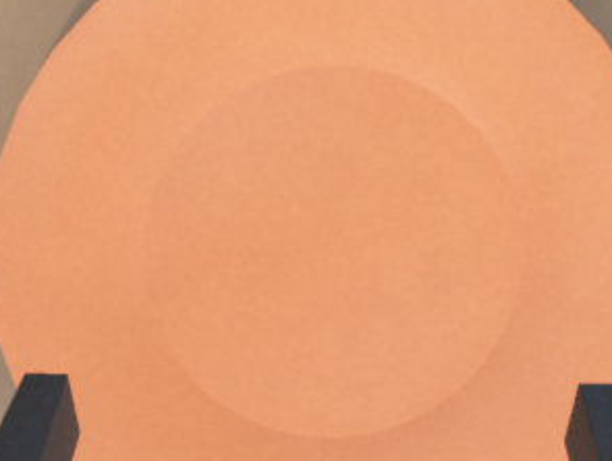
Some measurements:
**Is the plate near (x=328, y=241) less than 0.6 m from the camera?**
Yes

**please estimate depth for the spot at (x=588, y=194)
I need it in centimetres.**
33.4 cm

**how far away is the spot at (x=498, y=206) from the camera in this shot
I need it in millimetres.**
341 mm

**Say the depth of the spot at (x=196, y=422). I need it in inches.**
13.7 in

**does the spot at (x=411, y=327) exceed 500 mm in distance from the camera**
No

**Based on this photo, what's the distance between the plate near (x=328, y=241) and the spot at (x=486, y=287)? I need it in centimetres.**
6.3 cm

